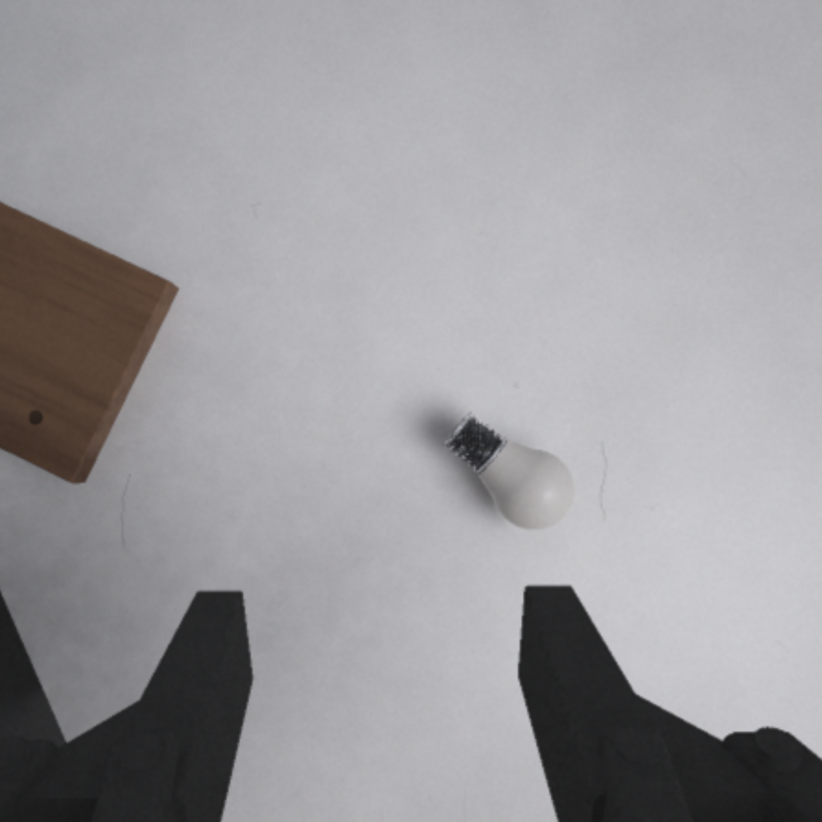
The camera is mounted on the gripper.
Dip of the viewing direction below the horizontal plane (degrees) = 85
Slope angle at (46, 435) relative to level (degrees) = 0
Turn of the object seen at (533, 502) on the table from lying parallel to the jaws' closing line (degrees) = 40
